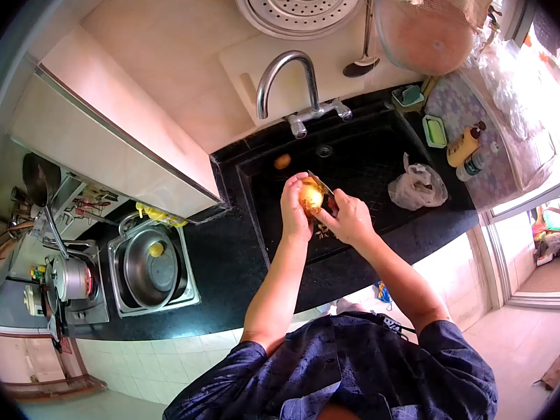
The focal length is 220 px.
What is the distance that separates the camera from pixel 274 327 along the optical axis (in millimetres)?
377

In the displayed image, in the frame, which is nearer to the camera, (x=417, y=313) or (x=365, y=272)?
(x=417, y=313)

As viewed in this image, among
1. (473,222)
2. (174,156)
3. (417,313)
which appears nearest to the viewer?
(417,313)

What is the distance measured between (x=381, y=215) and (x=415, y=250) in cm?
17.8

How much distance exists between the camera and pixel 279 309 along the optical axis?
393 millimetres

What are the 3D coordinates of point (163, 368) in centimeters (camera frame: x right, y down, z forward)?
(-99.7, 135.0, 125.0)

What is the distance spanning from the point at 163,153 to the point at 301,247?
1.130ft

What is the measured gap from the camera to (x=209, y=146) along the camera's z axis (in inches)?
26.43

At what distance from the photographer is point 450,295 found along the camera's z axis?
1.055 m

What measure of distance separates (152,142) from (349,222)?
16.52 inches

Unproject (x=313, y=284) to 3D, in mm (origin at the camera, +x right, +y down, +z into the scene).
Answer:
(99, 222, 608)

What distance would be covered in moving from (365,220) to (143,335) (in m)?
0.933

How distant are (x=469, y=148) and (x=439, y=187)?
175 mm

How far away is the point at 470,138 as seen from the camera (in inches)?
17.27

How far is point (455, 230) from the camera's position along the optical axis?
0.544 meters

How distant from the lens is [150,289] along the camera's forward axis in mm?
783

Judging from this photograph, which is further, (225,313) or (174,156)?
(225,313)

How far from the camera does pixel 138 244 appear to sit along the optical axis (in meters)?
0.894

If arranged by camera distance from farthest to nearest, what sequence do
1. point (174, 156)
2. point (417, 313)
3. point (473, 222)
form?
1. point (473, 222)
2. point (174, 156)
3. point (417, 313)

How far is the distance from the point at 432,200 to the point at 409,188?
0.284 ft

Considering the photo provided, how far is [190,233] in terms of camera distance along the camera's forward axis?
735 mm

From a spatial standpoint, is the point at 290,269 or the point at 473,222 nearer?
the point at 290,269

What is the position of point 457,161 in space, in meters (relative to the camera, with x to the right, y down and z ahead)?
(0.608, -0.167, 0.535)
